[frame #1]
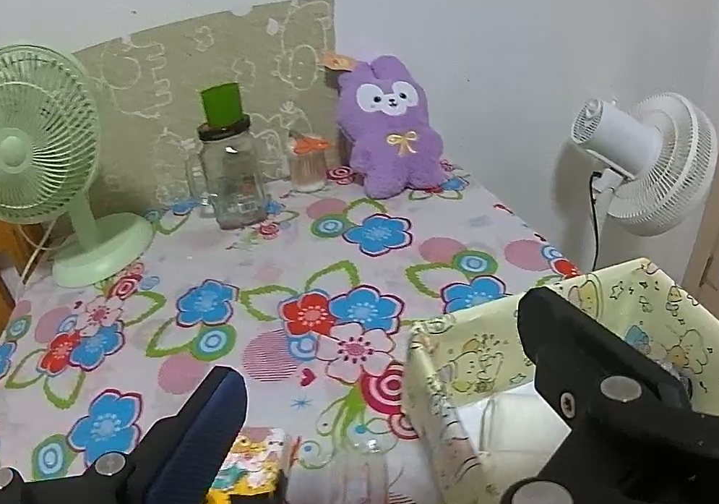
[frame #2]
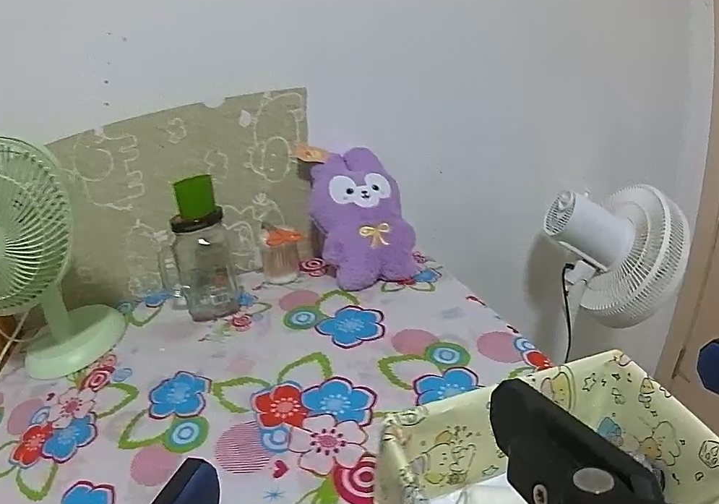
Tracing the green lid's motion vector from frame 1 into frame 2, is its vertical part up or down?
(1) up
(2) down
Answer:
(2) down
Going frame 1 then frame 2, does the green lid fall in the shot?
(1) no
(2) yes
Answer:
(2) yes
